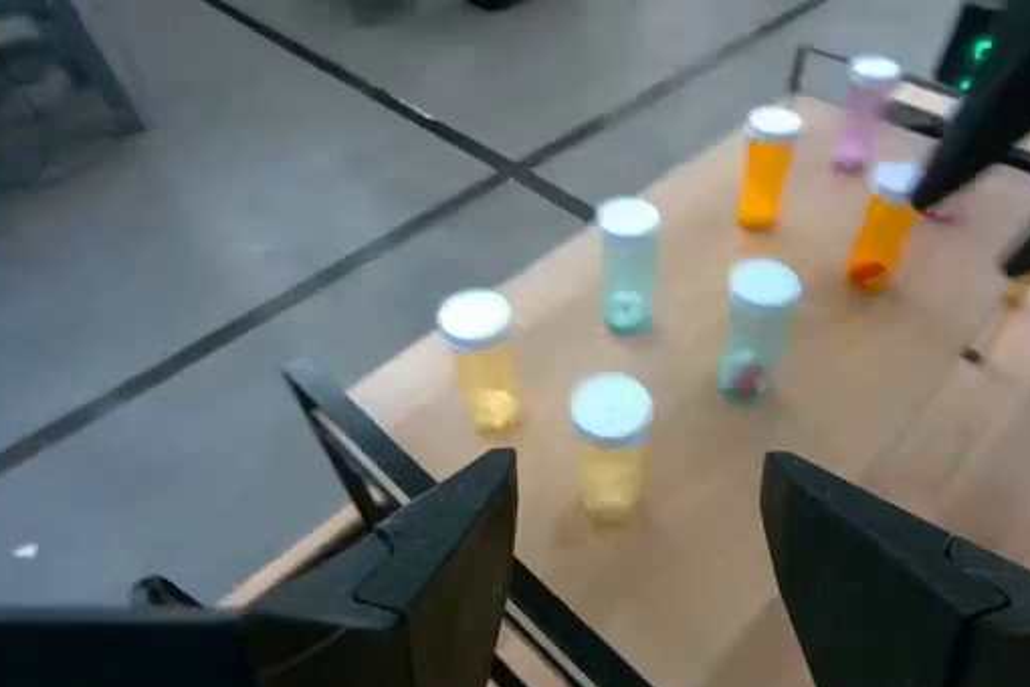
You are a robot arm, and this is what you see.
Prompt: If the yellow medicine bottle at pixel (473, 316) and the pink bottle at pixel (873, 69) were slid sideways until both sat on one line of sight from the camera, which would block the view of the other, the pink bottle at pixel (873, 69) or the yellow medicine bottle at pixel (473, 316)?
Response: the yellow medicine bottle

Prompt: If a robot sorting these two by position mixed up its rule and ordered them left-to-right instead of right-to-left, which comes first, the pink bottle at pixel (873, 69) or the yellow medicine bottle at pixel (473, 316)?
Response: the yellow medicine bottle

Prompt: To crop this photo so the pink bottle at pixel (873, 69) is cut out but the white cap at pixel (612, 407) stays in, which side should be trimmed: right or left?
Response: right

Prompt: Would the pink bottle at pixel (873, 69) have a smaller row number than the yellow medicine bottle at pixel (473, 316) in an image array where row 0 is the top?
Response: yes

